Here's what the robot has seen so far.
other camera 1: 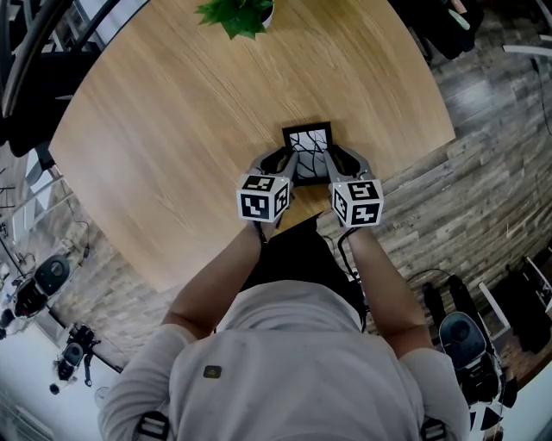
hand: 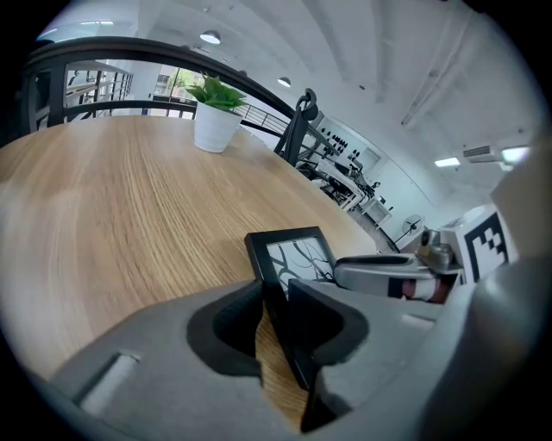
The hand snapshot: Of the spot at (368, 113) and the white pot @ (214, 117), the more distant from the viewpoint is the spot at (368, 113).
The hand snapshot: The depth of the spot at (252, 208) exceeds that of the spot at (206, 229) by 2.6 inches.
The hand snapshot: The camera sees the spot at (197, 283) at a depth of 3.9 inches.
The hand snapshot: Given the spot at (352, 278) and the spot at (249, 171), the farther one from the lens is the spot at (249, 171).
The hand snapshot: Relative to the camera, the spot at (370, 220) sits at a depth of 168.2 inches.
